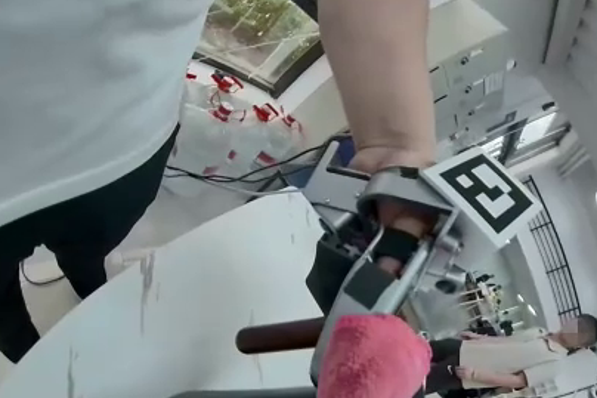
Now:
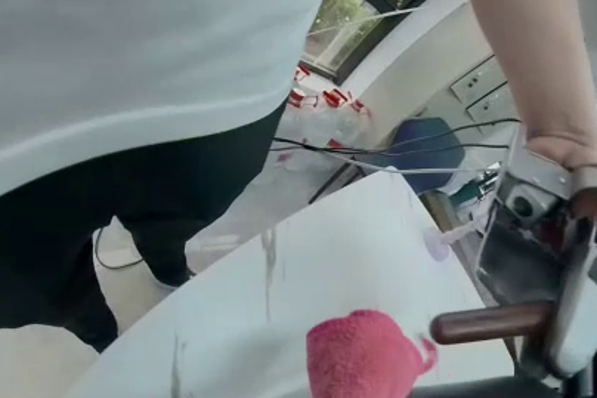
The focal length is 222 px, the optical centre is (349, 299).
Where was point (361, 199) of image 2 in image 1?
[249, 220]
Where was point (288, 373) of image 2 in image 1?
[164, 382]
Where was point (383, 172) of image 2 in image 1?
[279, 193]
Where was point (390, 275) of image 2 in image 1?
[276, 290]
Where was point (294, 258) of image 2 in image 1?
[172, 280]
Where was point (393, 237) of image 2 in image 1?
[283, 254]
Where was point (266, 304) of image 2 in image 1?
[143, 323]
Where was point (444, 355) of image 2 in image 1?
hidden
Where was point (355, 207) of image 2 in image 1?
[241, 229]
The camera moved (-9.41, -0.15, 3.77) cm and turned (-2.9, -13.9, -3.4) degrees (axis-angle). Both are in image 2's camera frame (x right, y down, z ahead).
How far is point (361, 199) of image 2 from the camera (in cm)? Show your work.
In image 1: (249, 220)
Lens distortion: too large to triangulate
Estimated depth ~ 34.3 cm
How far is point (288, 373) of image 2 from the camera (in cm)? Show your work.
In image 1: (164, 382)
Lens distortion: too large to triangulate
Estimated depth ~ 20.1 cm
